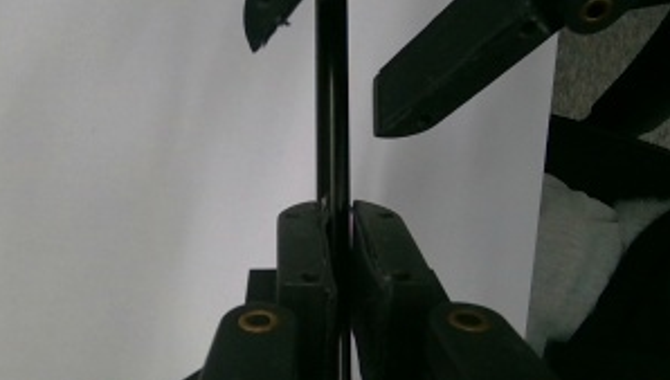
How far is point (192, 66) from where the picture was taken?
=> around 21.7 centimeters
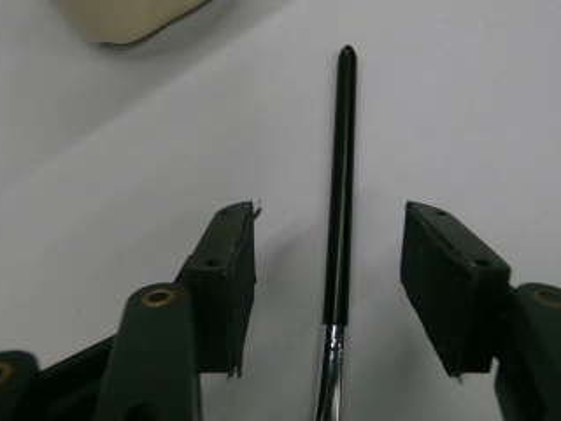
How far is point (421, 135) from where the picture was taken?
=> around 13.4 centimeters
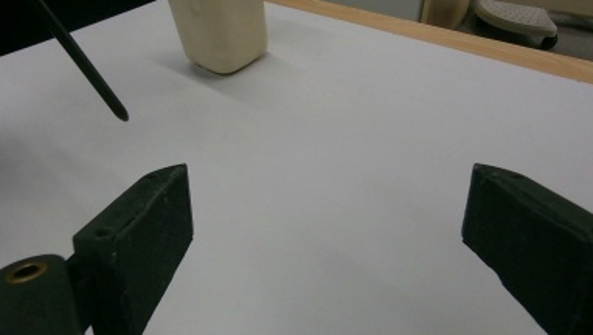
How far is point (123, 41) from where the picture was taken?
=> around 46.5 centimeters
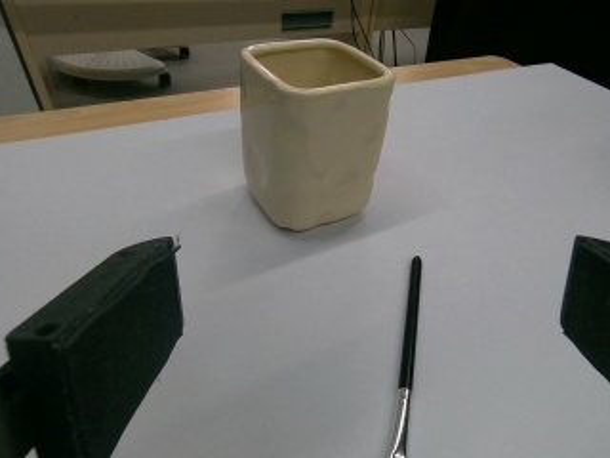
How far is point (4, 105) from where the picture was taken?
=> around 123.8 centimeters
